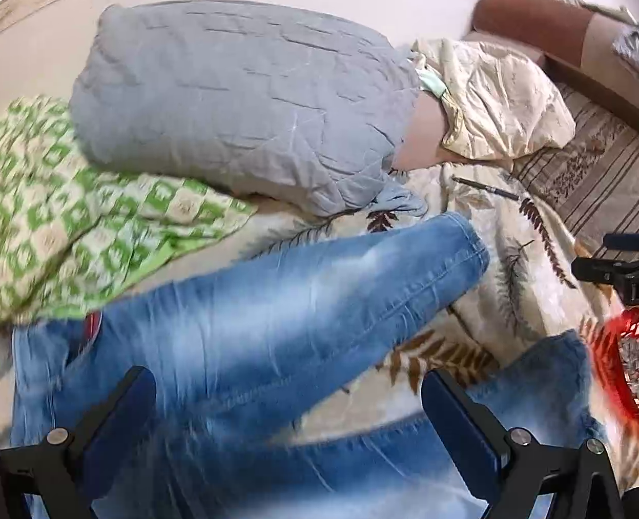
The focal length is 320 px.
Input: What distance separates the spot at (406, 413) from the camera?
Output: Roughly 10.3 in.
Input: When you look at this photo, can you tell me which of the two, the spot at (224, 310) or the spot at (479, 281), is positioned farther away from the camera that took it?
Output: Probably the spot at (479, 281).
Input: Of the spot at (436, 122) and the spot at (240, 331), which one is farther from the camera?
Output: The spot at (436, 122), it's more distant.
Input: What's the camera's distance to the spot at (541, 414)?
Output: Roughly 8.7 in.
